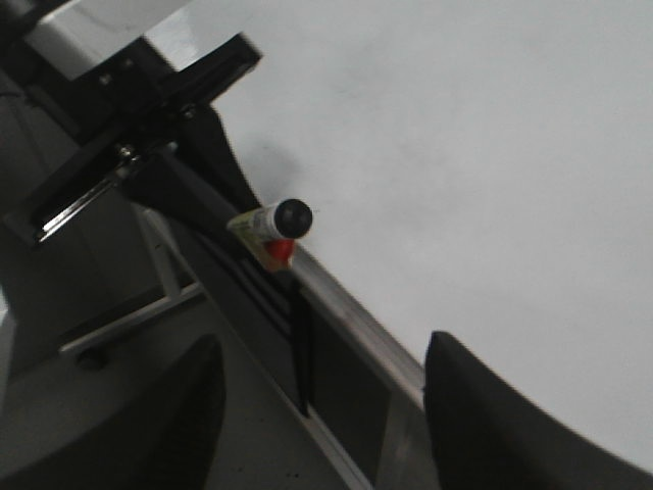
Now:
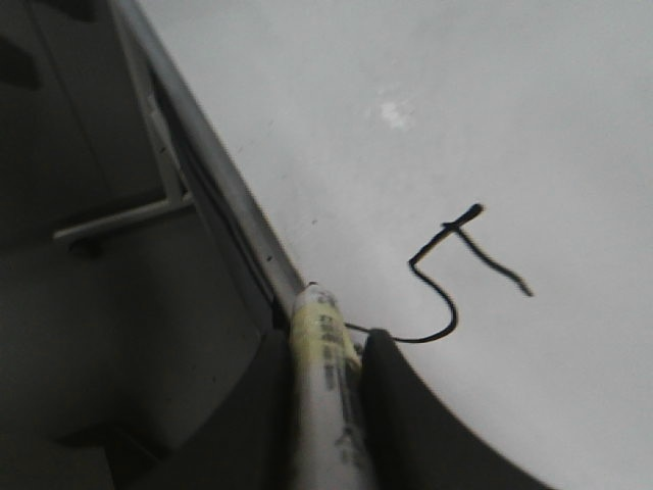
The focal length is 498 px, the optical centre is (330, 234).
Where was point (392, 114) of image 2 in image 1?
[361, 110]
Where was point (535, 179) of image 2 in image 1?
[478, 120]
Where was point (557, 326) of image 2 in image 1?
[521, 219]
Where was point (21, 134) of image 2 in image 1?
[25, 252]
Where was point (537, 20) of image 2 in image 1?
[452, 15]
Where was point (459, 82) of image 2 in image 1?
[407, 72]
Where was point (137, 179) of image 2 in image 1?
[136, 279]
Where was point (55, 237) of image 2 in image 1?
[62, 351]
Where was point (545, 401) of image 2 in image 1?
[526, 278]
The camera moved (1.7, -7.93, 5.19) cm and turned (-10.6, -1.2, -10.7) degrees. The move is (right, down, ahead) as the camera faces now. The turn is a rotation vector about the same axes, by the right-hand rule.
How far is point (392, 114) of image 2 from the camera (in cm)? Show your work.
Same point in image 1: (361, 110)
Lens distortion: small
Without the rotation = (361, 110) rotated by (10.6, 1.2, 10.7) degrees = (407, 16)
Shift in y = 16 - 114 = -98 px
Pixels from centre = 16 - 234 = -218 px
Depth = (focal length * move down - pixels from centre * move ahead) / shift = (498 * (-7.93) - (-218) * 5.19) / (-98) = (-3949.14 - (-1131.42)) / (-98) = -2817.72 / (-98) = 28.8 cm
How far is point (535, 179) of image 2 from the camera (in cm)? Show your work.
Same point in image 1: (478, 120)
Lens distortion: small
Without the rotation = (478, 120) rotated by (10.6, 1.2, 10.7) degrees = (527, 50)
Shift in y = 50 - 179 = -129 px
Pixels from centre = 50 - 234 = -184 px
Depth = (focal length * move down - pixels from centre * move ahead) / shift = (498 * (-7.93) - (-184) * 5.19) / (-129) = (-3949.14 - (-954.96)) / (-129) = -2994.18 / (-129) = 23.2 cm
